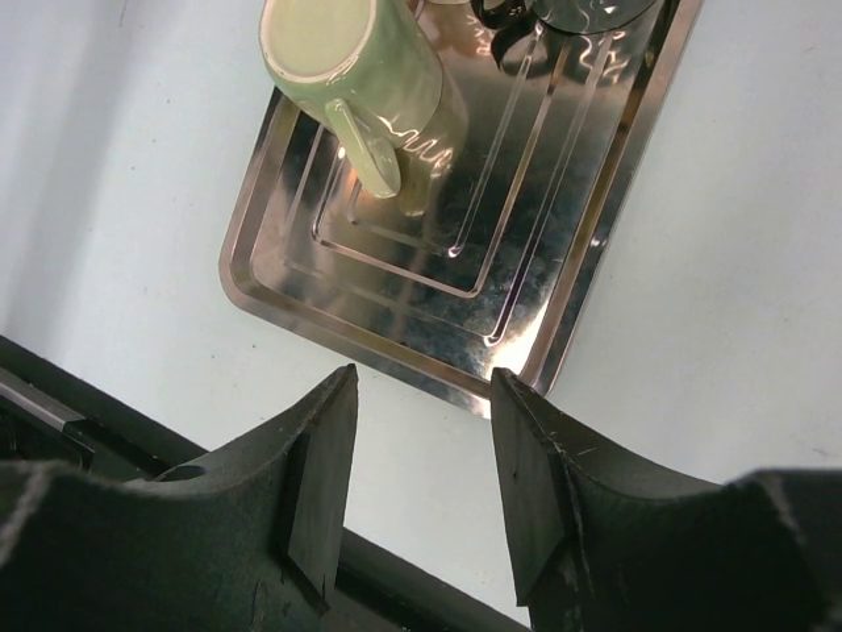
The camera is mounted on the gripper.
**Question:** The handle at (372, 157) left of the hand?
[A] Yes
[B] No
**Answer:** [A] Yes

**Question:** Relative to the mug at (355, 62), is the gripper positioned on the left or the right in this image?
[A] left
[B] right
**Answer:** [B] right

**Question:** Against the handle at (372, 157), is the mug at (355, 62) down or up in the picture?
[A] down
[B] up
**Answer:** [B] up

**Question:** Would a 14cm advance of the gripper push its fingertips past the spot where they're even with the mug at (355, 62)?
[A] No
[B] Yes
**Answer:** [A] No

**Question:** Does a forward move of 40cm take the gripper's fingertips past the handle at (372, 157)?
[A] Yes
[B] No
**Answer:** [A] Yes

